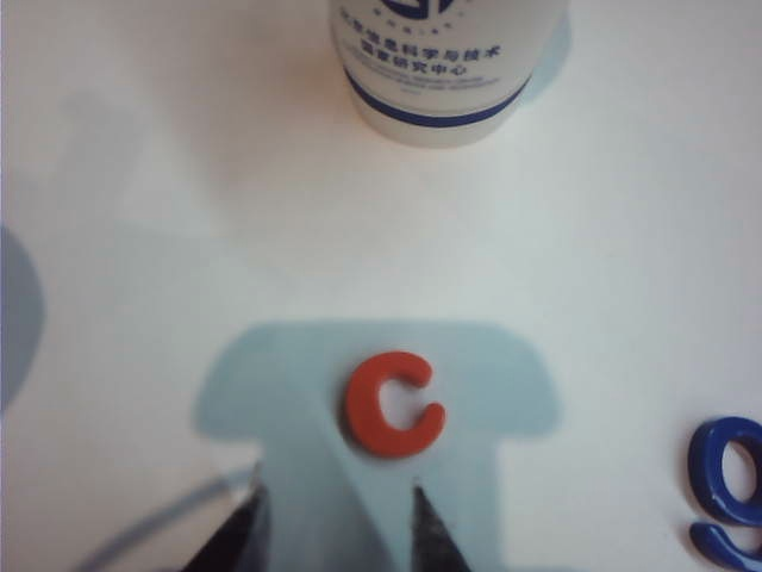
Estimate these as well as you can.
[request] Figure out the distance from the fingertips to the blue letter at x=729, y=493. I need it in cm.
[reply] 8.6 cm.
